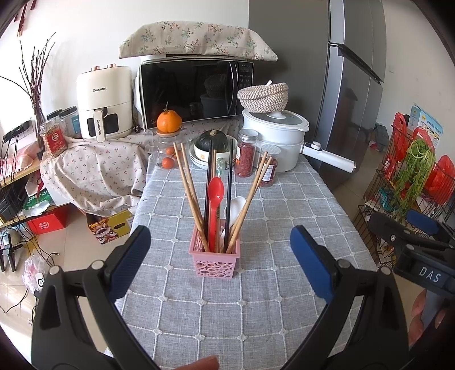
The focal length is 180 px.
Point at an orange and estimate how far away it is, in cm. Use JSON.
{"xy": [169, 122], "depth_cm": 49.6}
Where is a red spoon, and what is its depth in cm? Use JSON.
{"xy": [215, 196], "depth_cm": 28.0}
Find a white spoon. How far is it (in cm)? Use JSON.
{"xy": [237, 209], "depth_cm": 27.8}
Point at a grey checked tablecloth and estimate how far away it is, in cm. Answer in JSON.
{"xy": [270, 216], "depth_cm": 43.0}
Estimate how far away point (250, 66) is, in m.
0.60
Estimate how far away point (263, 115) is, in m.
0.54
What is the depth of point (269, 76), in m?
0.75
